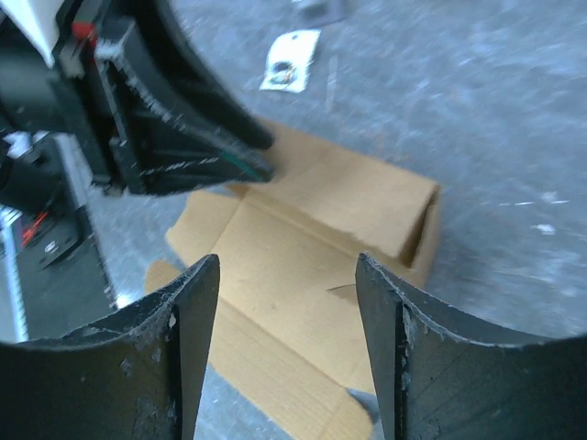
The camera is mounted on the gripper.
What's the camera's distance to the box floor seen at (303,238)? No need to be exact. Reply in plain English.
32 centimeters from the camera.
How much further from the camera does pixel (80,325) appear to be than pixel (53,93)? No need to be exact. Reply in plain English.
by 22 centimeters
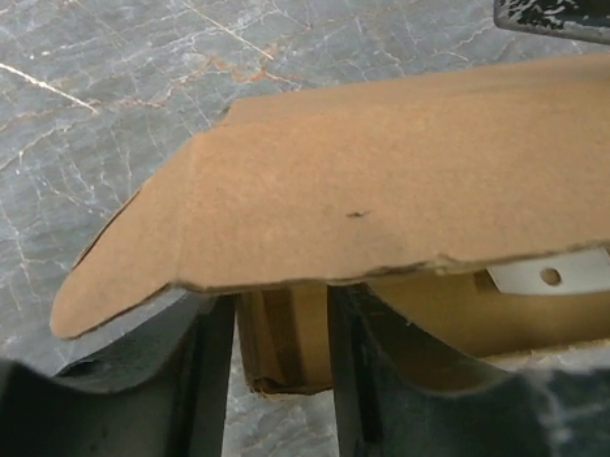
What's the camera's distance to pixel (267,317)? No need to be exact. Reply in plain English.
20 centimeters from the camera.
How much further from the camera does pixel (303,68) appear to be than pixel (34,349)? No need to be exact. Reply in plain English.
by 6 centimeters
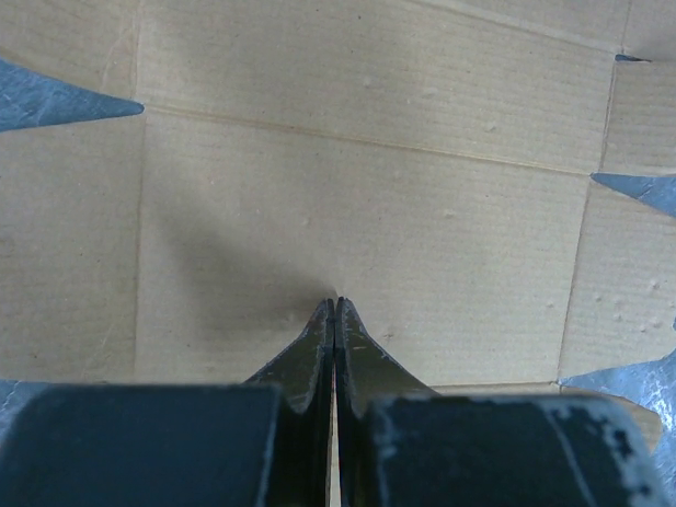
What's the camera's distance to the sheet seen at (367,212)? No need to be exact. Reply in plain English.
15 centimeters from the camera.
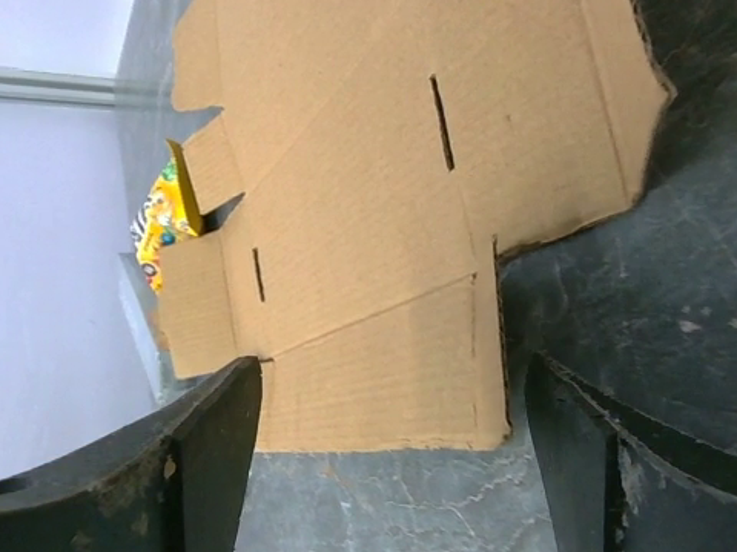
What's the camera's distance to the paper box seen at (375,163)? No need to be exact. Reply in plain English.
21 centimeters from the camera.
